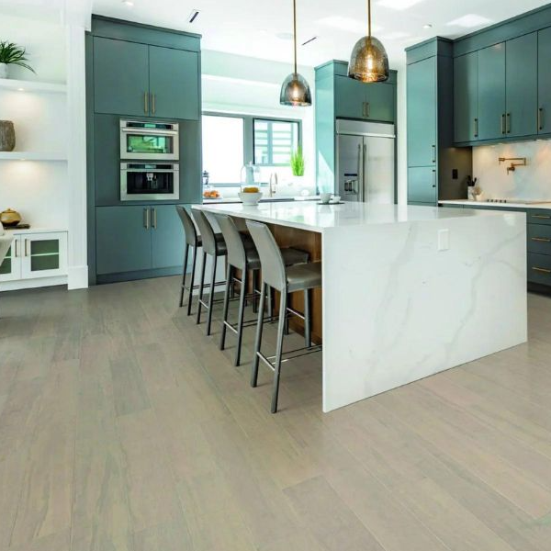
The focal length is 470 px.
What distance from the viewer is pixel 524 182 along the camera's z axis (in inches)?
208

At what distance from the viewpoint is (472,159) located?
5893 millimetres

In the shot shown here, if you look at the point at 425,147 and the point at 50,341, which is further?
the point at 425,147

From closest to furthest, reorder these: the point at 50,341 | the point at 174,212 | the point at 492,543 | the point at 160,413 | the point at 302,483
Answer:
the point at 492,543 → the point at 302,483 → the point at 160,413 → the point at 50,341 → the point at 174,212

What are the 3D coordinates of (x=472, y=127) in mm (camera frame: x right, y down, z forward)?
(2297, -1729, 5406)

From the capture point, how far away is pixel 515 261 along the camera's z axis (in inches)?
117

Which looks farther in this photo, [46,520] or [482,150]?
[482,150]

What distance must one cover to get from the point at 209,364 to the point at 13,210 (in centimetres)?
344

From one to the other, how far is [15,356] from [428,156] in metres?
4.86

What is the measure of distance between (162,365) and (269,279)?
91 cm

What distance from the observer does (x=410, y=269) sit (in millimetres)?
2475

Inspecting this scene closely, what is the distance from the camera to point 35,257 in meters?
4.93

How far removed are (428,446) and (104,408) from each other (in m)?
1.51

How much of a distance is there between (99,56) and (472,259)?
4370 millimetres

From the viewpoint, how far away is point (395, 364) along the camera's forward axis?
8.16ft

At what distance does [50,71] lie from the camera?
16.8ft

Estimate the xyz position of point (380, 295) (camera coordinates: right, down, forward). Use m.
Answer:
(0.53, 0.10, 2.38)

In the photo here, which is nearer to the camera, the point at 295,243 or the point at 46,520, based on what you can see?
the point at 46,520

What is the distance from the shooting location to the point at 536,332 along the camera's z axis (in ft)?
11.0

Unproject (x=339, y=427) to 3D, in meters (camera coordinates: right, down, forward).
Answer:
(0.28, 0.67, 2.11)

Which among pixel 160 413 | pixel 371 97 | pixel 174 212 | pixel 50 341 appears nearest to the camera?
pixel 160 413

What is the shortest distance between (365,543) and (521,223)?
2303mm

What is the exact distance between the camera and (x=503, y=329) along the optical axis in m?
3.00
